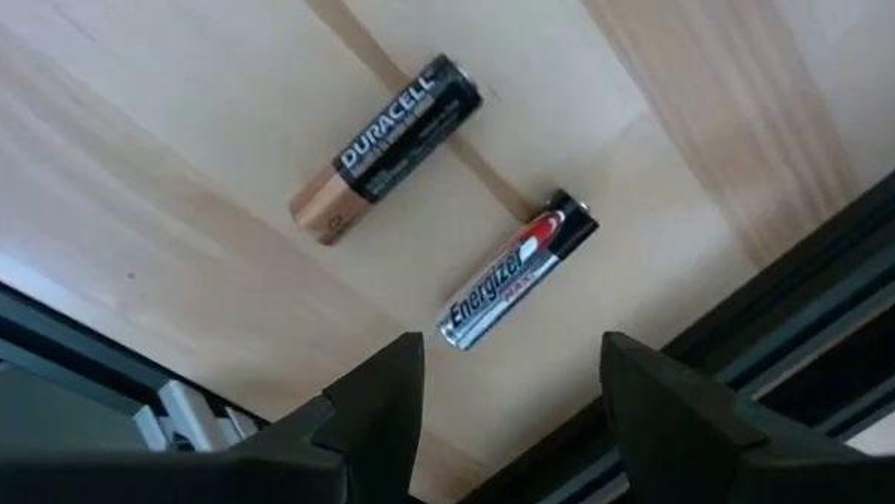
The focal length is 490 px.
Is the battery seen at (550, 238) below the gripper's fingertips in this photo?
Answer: No
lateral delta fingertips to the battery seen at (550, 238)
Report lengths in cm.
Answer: Right: 1.0 cm
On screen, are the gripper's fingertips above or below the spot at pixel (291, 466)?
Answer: Above
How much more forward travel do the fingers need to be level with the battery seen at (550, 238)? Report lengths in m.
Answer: Roughly 0.020 m
